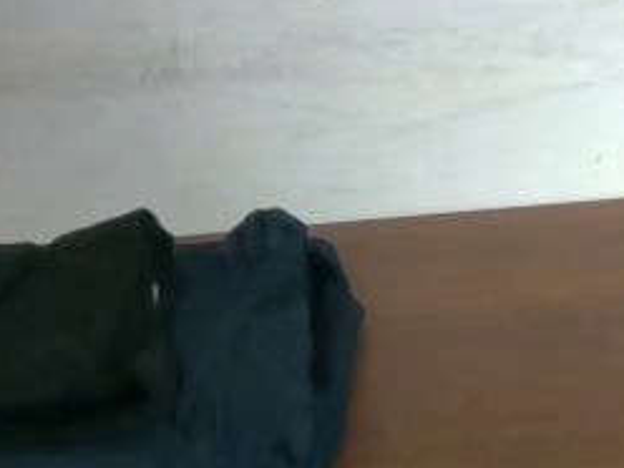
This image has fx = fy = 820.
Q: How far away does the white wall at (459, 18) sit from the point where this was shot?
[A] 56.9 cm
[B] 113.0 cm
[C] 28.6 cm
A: [A] 56.9 cm
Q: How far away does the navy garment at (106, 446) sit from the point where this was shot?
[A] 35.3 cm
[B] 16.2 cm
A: [A] 35.3 cm
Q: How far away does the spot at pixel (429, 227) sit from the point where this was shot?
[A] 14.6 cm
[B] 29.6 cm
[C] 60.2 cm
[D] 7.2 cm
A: [C] 60.2 cm
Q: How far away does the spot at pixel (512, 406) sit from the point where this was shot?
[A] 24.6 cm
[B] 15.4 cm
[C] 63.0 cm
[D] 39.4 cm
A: [D] 39.4 cm
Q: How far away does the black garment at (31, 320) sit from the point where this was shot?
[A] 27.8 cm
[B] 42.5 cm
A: [B] 42.5 cm
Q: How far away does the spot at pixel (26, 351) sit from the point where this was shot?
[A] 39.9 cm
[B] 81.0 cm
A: [A] 39.9 cm
